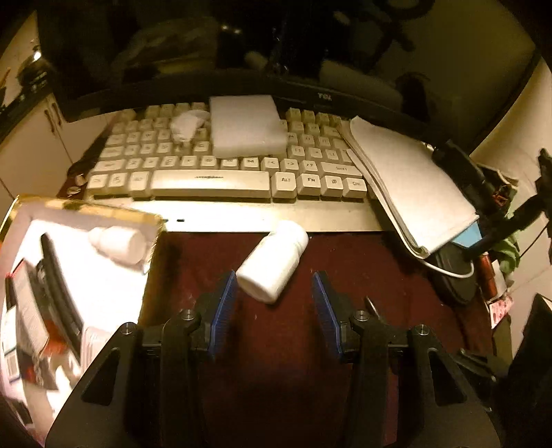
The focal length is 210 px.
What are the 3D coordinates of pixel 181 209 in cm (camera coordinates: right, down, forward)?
(-7.8, -1.4, 16.9)

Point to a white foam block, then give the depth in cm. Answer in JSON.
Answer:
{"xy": [246, 125], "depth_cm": 18.2}

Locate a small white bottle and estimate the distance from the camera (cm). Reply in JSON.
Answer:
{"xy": [119, 243], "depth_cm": 12.5}

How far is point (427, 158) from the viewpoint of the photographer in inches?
9.34

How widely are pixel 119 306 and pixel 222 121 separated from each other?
182 millimetres

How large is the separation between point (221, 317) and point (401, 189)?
196mm

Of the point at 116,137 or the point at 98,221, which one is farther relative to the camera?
the point at 116,137

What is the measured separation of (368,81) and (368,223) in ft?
0.544

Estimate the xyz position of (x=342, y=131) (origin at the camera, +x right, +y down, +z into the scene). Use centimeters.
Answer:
(7.8, -10.7, 21.6)

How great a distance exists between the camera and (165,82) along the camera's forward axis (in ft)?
0.550

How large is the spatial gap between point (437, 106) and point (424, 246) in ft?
0.729

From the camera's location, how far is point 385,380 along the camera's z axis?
0.045 m

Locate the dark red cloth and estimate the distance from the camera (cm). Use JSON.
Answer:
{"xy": [362, 276], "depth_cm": 17.3}

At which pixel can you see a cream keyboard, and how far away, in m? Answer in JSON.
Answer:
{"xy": [224, 179], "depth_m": 0.170}

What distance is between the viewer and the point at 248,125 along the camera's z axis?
18.2 centimetres

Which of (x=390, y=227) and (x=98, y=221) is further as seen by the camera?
(x=390, y=227)

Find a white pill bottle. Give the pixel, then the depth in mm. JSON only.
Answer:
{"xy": [274, 263], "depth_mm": 136}

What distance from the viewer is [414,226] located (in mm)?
163

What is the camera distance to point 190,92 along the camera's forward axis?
188mm

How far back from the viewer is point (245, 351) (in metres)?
0.126

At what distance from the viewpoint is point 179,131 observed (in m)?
0.169

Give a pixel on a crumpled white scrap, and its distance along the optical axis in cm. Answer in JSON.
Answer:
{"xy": [184, 127], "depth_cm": 16.9}

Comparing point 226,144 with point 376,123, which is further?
point 376,123
